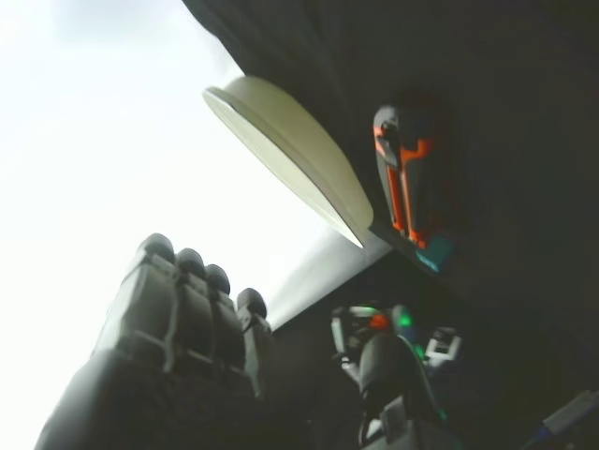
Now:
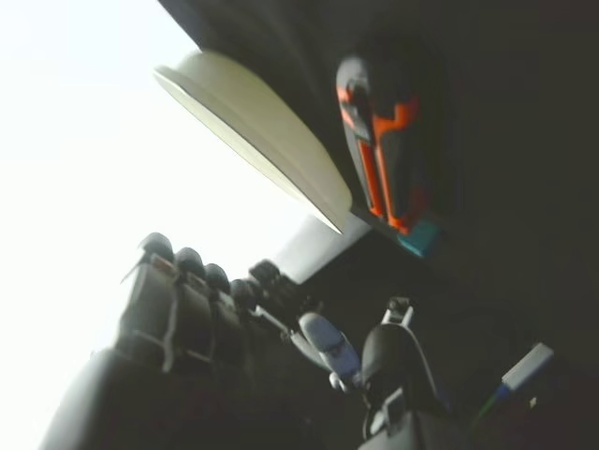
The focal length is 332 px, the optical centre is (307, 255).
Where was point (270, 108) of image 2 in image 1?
[312, 132]
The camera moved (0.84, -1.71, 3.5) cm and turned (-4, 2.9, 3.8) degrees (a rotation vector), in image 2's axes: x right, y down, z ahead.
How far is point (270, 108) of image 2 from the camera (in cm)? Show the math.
Same point in image 1: (312, 132)
Lens distortion: small
With the camera's turn undone = (312, 132) rotated by (4, -2.9, -3.8) degrees = (286, 105)
Disparity in x = 286 − 270 = 16 px
Pixels from centre = 286 − 307 = -21 px
Depth = (focal length × move right − pixels from centre × move ahead) / disparity = (332 × 0.84 − (-21) × 3.5) / 16 = (278.88 − (-73.5)) / 16 = 352.38 / 16 = 22.0 cm
